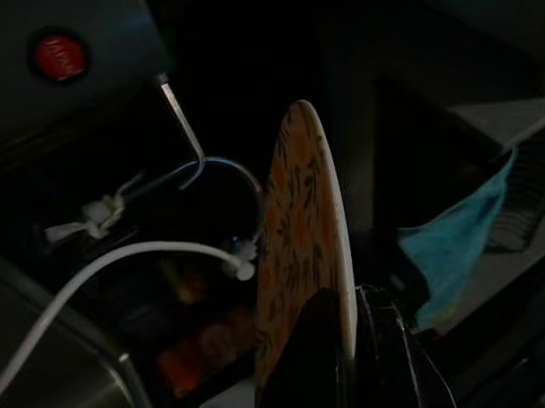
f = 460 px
Give me the depth of pixel (x=321, y=268). Tell me briefly.
Answer: About 11.3 cm.
From the camera, how far is pixel (x=511, y=41)? Tell me briefly.
Answer: Maybe 50.4 cm.
Compute the depth of pixel (x=415, y=389) in camera coordinates. Tell me briefly.
Answer: Approximately 7.0 cm.
Camera distance of pixel (x=520, y=215)? Tell me briefly.
Answer: It's roughly 91.0 cm from the lens.
Depth-wise, which is further back, pixel (x=76, y=218) or pixel (x=305, y=219)? Tell me briefly.
Answer: My answer is pixel (x=76, y=218).
What's the distance to pixel (x=64, y=236) from the camera position? Tell me briefly.
Answer: It's roughly 55.6 cm from the lens.
